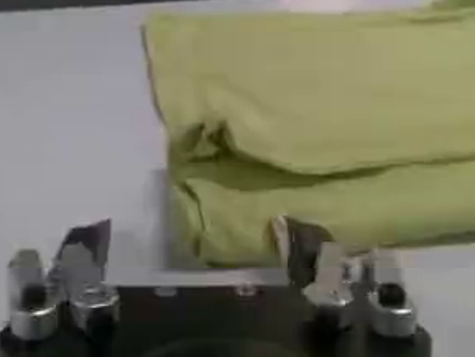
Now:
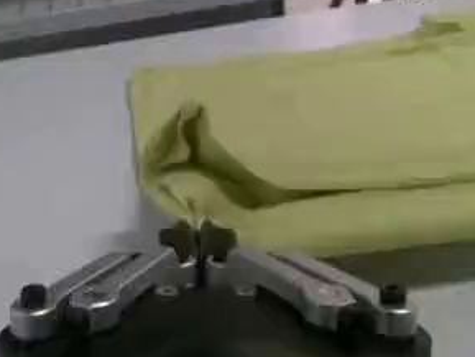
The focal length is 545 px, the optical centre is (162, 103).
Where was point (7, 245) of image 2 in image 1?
out of view
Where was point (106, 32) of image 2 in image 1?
out of view
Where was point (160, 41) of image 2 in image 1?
[146, 10]
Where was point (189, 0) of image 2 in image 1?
out of view
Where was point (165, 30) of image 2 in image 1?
out of view
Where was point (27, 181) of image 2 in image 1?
out of view
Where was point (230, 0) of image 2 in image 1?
out of view
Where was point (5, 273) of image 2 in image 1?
out of view
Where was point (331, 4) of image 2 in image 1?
out of view
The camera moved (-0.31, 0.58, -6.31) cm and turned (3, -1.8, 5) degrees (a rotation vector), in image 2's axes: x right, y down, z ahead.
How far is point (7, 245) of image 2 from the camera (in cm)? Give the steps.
Same point in image 1: out of view, so can't triangulate
Depth ≈ 28.4 cm
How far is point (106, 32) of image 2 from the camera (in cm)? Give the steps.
Same point in image 1: out of view, so can't triangulate
Depth ≈ 133.7 cm
